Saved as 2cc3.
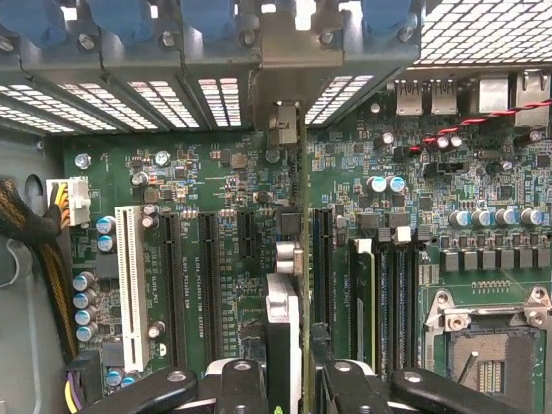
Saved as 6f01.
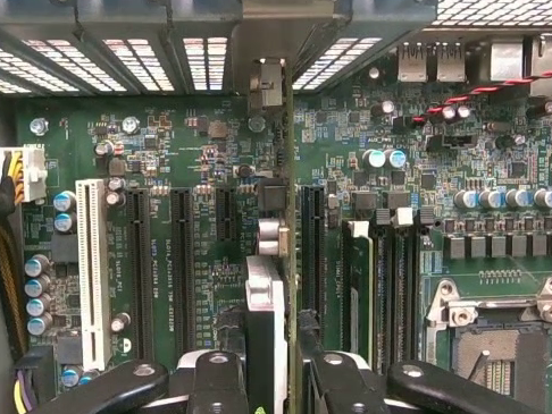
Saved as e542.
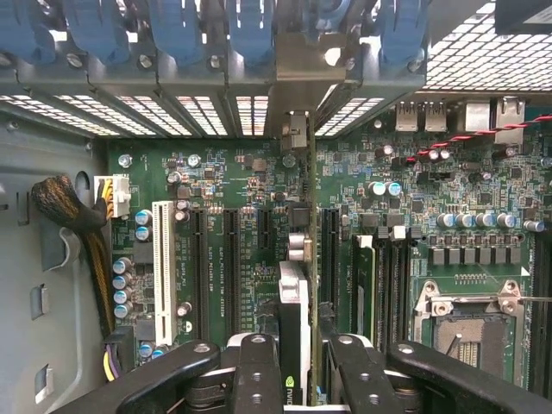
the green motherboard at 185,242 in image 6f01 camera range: 20.8 cm
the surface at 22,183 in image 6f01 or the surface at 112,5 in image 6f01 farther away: The surface at 22,183 in image 6f01
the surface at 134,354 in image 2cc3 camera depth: 19.9 cm
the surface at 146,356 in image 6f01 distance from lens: 21.2 cm
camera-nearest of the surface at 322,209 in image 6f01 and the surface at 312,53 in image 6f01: The surface at 312,53 in image 6f01
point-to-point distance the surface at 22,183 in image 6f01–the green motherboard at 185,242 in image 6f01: 7.5 cm
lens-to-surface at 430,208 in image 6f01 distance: 22.4 cm
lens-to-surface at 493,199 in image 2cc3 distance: 22.1 cm
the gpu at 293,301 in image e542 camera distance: 13.7 cm
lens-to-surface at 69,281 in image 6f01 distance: 20.4 cm
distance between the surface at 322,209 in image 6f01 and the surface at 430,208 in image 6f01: 5.4 cm
